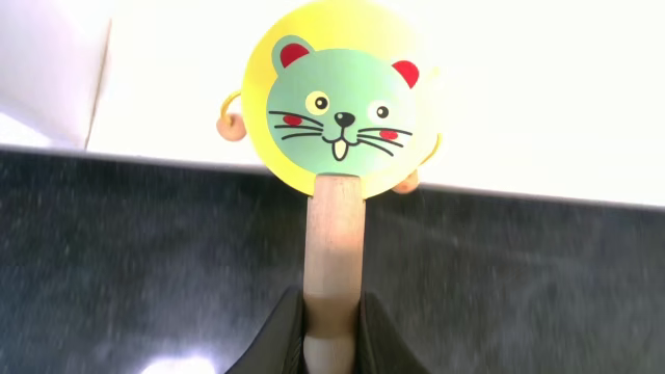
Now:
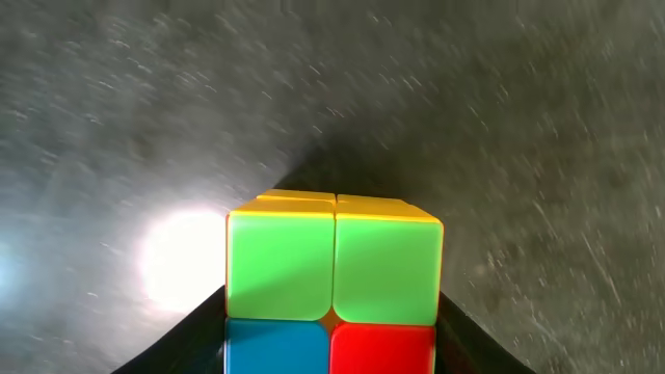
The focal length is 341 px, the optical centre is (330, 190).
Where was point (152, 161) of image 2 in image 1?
out of view
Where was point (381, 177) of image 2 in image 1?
out of view
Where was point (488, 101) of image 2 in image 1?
out of view
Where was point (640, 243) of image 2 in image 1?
out of view
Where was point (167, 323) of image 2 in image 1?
out of view
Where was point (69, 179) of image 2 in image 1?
out of view
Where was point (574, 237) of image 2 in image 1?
out of view
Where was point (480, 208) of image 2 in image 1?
out of view
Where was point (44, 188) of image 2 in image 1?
out of view
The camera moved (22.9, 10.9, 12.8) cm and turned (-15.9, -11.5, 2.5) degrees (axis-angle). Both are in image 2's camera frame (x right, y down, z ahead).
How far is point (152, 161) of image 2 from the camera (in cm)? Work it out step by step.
In image 1: out of view, so can't triangulate
Depth by eye ≈ 12.7 cm
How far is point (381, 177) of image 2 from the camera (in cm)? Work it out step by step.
In image 1: out of view, so can't triangulate
Depth by eye ≈ 13.0 cm
